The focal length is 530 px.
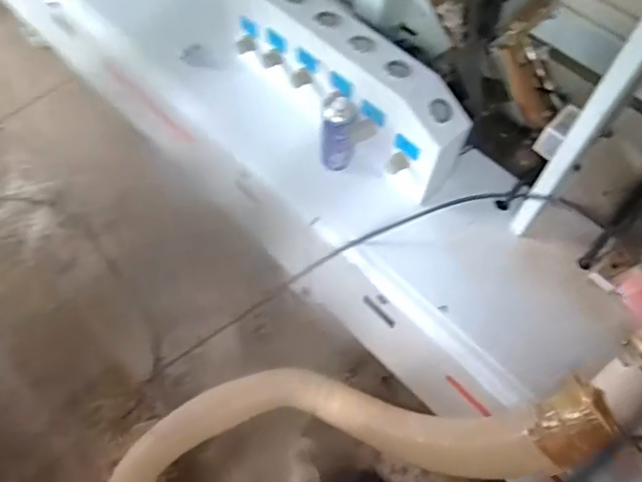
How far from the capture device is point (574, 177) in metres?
1.216

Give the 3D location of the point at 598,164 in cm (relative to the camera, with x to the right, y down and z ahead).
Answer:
(62.0, -17.2, 119.3)

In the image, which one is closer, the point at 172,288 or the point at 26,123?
the point at 172,288

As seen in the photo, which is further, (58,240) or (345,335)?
(58,240)

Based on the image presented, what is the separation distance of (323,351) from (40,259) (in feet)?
3.195

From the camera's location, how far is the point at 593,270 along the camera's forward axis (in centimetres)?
107.9

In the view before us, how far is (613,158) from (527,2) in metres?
0.402

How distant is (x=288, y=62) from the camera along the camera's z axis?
1.166m

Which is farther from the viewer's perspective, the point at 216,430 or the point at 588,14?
the point at 216,430

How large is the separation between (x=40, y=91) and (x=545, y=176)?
1963 mm

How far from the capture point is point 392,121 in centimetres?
103.1

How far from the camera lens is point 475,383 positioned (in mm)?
1070

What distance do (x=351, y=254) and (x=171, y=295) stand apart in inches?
30.64

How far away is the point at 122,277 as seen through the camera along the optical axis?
5.649 feet

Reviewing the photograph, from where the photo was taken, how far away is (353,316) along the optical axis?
1439 mm

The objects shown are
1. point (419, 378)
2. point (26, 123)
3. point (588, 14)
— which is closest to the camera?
point (588, 14)

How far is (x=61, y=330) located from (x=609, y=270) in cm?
151.3

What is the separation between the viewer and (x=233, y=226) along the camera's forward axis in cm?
162.3

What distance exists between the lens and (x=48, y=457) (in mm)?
1387

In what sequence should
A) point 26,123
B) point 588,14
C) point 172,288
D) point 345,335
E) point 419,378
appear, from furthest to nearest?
point 26,123, point 172,288, point 345,335, point 419,378, point 588,14

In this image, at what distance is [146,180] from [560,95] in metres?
1.262

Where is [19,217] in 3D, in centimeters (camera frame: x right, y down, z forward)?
(-102.4, -7.9, 181.5)

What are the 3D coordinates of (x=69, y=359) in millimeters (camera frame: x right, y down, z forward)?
(-760, 356, 1614)
